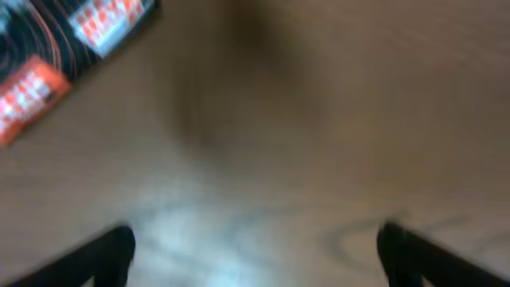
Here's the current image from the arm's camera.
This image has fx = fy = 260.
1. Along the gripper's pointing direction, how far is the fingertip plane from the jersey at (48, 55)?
129 millimetres.
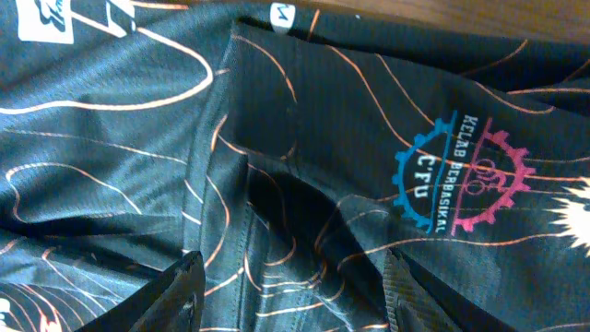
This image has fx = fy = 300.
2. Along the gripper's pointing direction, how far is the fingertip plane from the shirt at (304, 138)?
32 millimetres.
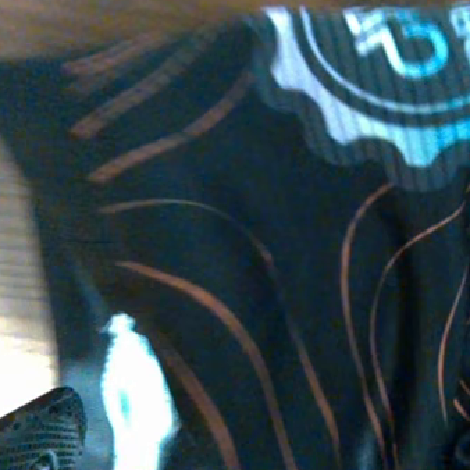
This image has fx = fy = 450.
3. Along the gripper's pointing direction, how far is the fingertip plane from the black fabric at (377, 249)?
19 millimetres.
